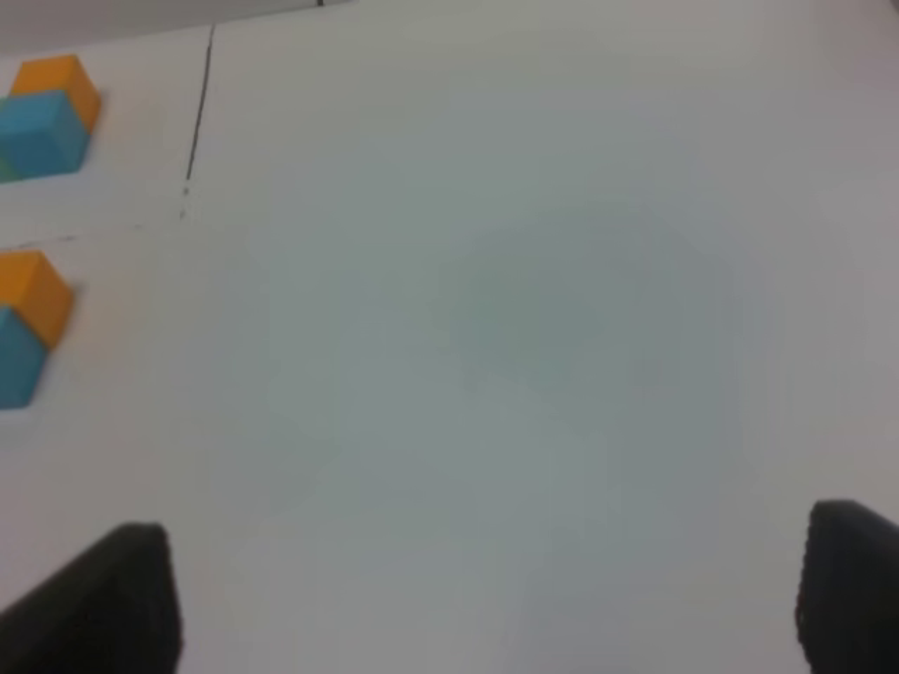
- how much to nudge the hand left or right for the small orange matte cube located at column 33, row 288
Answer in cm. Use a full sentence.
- The lateral shift required before the jaws line up with the small orange matte cube located at column 33, row 288 is 20.9 cm to the left.
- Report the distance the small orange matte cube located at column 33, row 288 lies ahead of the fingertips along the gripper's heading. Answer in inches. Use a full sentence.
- Ignoring sideways offset, the small orange matte cube located at column 33, row 288 is ahead of the fingertips along the tool axis by 12.0 in.
